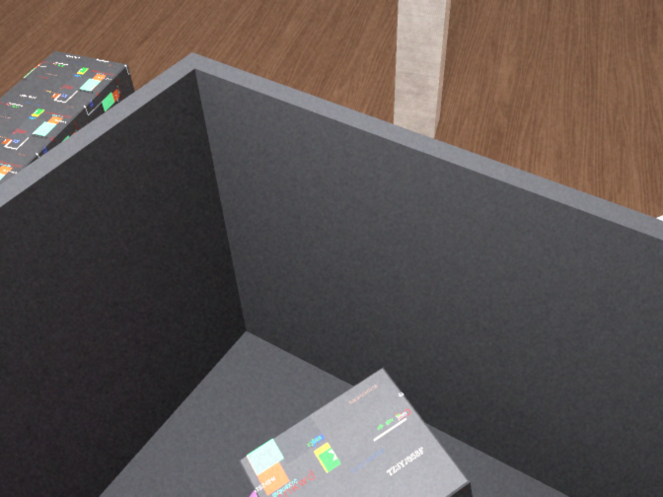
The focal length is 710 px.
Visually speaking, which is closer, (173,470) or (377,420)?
(377,420)

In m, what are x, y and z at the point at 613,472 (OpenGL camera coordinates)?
(0.155, -0.123, -0.381)

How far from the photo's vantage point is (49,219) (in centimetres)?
31.7

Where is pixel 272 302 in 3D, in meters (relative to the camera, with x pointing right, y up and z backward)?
(-0.038, -0.035, -0.468)

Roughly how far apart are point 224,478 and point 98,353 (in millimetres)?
118

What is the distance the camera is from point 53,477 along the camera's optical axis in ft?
1.277

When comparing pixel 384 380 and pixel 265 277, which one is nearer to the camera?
pixel 384 380

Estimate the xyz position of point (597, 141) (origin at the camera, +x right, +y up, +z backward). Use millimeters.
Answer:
(692, 279, -1806)

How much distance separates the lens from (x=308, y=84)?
201.9 cm

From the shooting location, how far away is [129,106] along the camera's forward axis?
33.8cm

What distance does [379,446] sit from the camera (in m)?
0.329

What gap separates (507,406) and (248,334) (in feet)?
0.656

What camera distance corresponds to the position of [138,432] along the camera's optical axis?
445 mm

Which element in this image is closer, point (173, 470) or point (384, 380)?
point (384, 380)

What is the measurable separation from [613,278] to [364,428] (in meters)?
0.133

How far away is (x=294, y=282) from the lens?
1.435 feet

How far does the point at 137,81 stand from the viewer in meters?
2.048

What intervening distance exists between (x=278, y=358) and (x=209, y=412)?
60 millimetres

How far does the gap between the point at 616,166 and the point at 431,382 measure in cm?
149.4

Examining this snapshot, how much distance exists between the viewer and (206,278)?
0.444m

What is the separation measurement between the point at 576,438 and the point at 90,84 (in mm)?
380
